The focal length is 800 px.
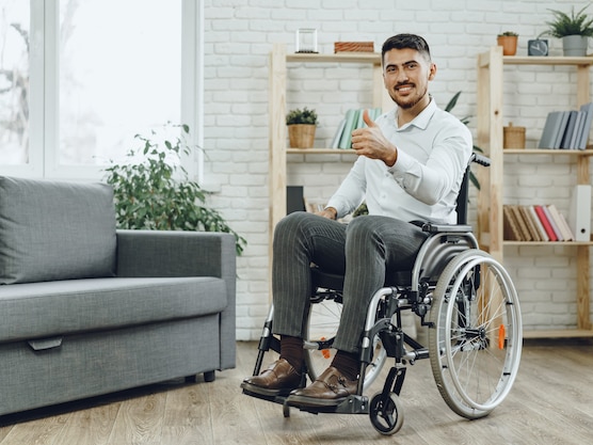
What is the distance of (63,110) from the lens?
14.4ft

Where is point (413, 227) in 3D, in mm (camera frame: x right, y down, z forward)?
(348, 16, 2395)

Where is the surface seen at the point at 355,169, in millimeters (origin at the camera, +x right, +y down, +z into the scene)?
(210, -189, 2853)

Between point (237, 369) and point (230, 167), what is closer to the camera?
point (237, 369)

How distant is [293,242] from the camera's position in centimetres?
236

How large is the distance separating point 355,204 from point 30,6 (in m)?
2.47

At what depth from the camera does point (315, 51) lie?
13.6 feet

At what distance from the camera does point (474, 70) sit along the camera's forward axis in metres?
4.47

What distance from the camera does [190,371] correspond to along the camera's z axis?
3.02 m

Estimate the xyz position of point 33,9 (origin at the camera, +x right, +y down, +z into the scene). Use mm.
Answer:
(-1404, -1139, 4295)

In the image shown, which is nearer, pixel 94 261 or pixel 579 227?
pixel 94 261

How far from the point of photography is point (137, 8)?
4508 mm

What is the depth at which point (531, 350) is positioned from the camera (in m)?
4.08

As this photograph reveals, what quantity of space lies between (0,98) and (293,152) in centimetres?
161

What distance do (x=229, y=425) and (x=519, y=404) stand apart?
1017 millimetres

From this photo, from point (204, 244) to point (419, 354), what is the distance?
1146 millimetres

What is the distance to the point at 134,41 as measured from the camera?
4.51 meters

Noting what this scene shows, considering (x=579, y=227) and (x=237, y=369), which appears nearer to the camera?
(x=237, y=369)

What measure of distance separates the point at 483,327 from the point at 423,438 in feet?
1.39

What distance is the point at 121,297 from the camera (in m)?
2.70

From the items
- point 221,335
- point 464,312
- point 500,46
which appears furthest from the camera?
point 500,46

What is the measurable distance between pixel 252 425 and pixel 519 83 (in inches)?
112

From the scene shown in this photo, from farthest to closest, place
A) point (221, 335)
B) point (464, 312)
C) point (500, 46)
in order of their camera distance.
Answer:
point (500, 46)
point (221, 335)
point (464, 312)
